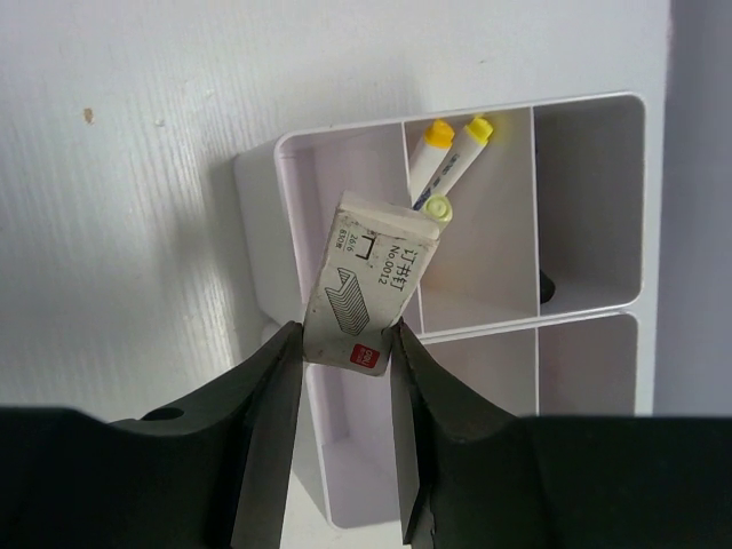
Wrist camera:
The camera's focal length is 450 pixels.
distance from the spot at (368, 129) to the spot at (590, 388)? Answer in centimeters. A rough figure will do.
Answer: 18
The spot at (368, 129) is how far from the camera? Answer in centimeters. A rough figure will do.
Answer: 19
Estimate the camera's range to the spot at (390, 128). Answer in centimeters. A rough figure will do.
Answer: 18
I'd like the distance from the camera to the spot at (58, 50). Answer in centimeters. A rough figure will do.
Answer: 19
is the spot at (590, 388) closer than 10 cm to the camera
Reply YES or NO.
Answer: NO
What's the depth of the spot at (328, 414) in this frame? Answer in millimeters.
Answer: 287
